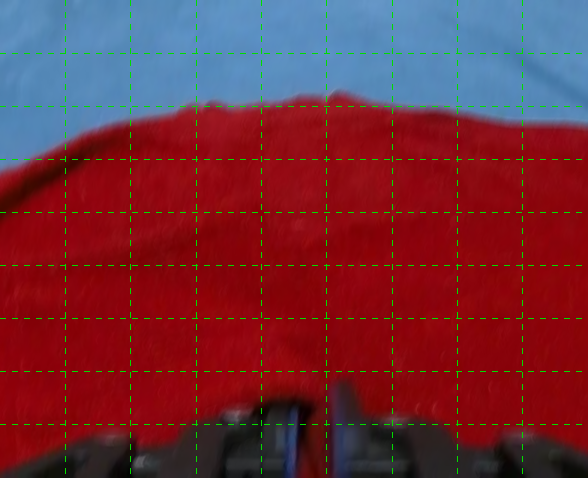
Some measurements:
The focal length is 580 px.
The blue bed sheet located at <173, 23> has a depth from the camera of 39.7 cm.
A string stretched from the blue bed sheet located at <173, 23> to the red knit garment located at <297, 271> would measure 28.2 cm.
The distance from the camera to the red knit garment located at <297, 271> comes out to 19.0 cm.
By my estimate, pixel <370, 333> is 17.0 cm from the camera.
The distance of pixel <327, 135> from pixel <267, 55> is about 11.6 cm.
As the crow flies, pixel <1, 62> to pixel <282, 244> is 27.0 cm.
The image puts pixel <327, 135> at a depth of 26.1 cm.
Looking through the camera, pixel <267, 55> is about 35.0 cm away.
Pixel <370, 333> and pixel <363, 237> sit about 4.5 cm from each other.
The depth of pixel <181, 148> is 24.9 cm.
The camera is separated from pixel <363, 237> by 20.5 cm.
